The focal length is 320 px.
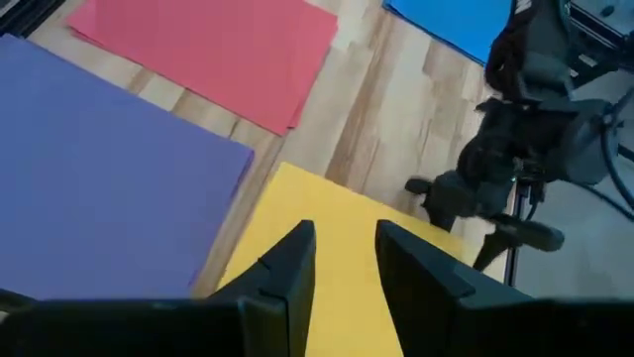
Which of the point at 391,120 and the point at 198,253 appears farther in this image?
the point at 391,120

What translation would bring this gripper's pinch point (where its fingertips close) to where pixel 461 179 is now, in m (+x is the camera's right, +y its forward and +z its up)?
(0.154, 0.261, 0.021)

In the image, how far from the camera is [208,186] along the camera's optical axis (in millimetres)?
395

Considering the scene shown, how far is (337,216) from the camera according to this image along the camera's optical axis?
436 millimetres

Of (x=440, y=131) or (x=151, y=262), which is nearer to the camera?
(x=151, y=262)

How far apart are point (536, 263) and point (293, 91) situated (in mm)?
1655

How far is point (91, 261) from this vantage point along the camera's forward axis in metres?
0.33

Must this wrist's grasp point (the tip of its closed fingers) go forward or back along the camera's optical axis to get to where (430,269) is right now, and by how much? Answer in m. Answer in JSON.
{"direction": "back", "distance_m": 0.040}

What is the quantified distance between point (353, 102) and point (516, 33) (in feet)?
0.76

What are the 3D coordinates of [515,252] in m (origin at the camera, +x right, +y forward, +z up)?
(0.319, 0.517, -0.115)

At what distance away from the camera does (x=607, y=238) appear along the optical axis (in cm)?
176.5

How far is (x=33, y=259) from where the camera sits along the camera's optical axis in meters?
0.32

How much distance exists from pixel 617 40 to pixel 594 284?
1.38m

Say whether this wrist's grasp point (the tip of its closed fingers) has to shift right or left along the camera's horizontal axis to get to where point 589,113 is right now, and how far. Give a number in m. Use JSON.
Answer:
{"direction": "right", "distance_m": 0.239}

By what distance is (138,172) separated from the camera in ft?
1.23

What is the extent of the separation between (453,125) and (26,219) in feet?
1.96

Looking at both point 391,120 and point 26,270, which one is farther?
point 391,120

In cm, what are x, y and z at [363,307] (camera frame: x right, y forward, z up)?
(5.6, 40.8, -16.1)

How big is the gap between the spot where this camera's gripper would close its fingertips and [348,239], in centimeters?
32.8

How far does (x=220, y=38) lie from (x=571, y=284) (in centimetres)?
194.2

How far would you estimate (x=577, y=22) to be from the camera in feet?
2.54

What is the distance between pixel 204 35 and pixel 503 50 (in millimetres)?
393

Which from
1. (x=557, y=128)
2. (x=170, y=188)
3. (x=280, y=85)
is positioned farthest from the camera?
(x=280, y=85)

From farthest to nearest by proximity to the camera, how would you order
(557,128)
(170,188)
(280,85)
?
(280,85)
(170,188)
(557,128)

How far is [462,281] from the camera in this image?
0.06m

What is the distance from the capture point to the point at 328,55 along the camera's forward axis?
0.52 m

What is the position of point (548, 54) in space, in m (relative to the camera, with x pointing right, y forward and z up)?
(0.243, 0.337, 0.135)
